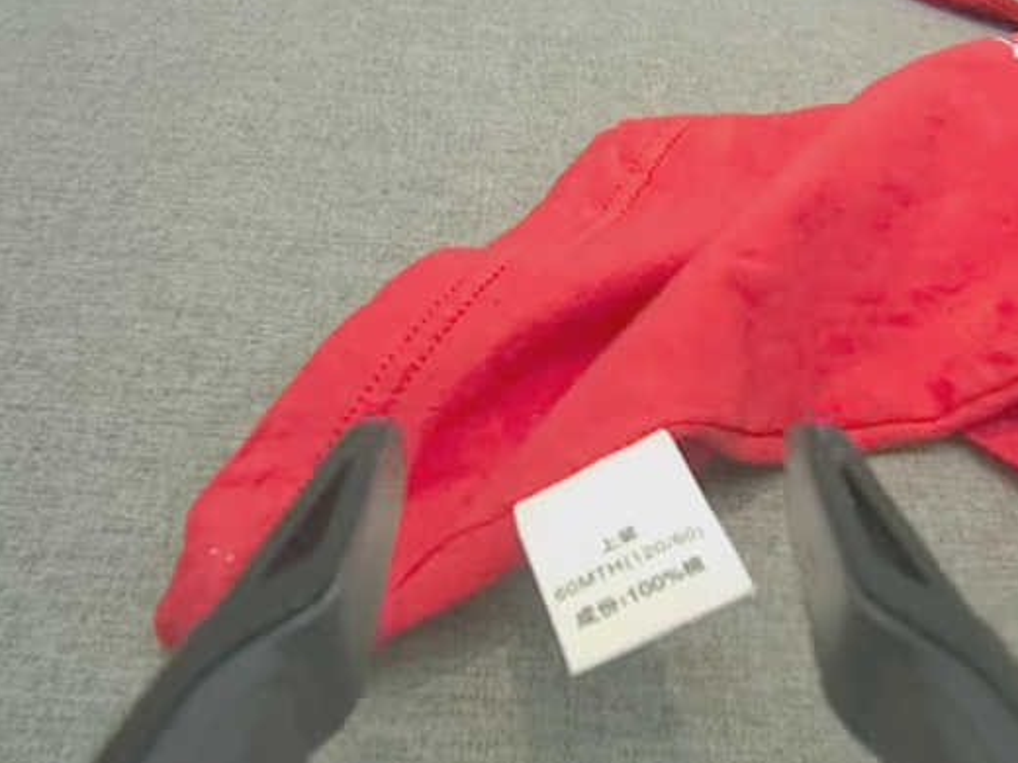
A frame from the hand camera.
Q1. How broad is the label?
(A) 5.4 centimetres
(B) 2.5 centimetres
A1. B

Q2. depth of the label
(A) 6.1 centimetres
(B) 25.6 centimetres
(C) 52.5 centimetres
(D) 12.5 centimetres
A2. D

